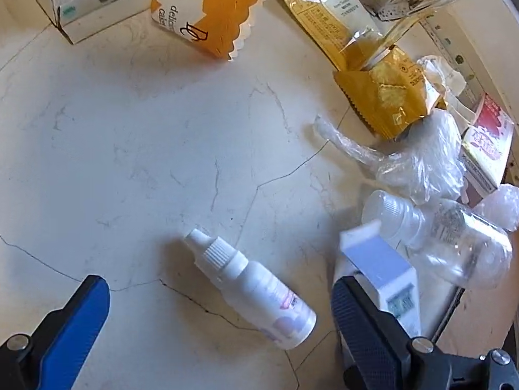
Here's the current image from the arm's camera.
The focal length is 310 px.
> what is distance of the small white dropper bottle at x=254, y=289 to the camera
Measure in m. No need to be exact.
about 0.13 metres
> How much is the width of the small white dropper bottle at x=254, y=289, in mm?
about 24 millimetres
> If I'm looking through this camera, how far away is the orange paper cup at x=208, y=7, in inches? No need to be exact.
about 5 inches
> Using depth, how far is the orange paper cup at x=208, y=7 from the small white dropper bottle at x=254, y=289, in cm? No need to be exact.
about 13 centimetres
